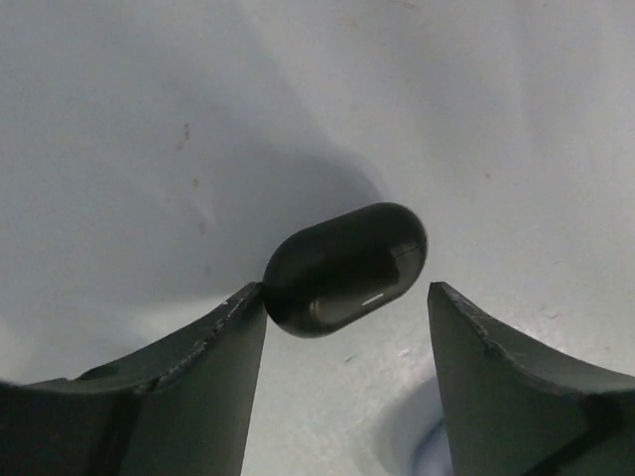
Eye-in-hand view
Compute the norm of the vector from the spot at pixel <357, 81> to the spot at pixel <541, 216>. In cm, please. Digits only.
12.4
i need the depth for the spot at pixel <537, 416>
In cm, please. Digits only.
5.9
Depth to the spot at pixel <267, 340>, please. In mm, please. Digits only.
164
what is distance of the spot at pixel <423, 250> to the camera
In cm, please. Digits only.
15.3
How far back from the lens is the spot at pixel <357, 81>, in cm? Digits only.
15.7
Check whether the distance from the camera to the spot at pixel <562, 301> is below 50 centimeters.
Yes.
